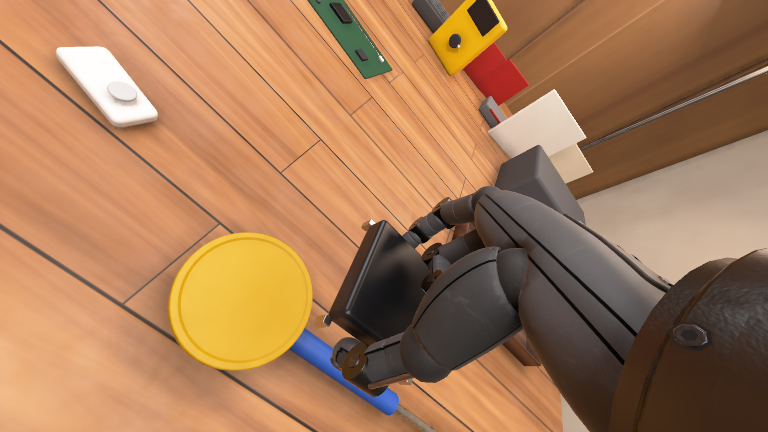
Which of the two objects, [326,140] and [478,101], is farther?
[478,101]

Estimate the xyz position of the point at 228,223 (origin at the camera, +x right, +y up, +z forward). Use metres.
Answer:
(-0.163, -0.008, 0.291)

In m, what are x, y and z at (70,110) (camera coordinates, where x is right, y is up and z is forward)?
(-0.271, 0.091, 0.240)

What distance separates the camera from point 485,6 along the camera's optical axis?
780mm

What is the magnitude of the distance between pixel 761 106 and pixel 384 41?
175.9 cm

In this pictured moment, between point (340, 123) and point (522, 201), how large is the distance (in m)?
0.422

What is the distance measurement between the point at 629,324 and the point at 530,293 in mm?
19

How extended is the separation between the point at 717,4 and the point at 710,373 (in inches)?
73.84

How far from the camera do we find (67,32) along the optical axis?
260mm

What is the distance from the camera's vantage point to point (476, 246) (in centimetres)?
13.0

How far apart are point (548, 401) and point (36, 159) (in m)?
0.829

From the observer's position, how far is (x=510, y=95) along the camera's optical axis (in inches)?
42.95

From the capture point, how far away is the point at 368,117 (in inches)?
20.83

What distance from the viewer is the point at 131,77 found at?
0.925 feet

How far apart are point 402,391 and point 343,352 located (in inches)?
11.54

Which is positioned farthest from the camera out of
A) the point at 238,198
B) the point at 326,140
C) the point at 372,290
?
the point at 326,140

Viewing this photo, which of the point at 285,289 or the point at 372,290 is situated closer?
the point at 372,290

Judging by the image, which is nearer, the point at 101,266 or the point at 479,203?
the point at 479,203

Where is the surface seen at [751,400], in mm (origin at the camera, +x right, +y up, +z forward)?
(38, -19, 29)

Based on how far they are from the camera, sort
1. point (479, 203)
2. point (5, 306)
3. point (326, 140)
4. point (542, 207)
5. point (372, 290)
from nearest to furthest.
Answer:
1. point (542, 207)
2. point (479, 203)
3. point (372, 290)
4. point (5, 306)
5. point (326, 140)

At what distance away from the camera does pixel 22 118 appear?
21.9 cm

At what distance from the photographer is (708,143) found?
1.379 metres

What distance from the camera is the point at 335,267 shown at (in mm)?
357
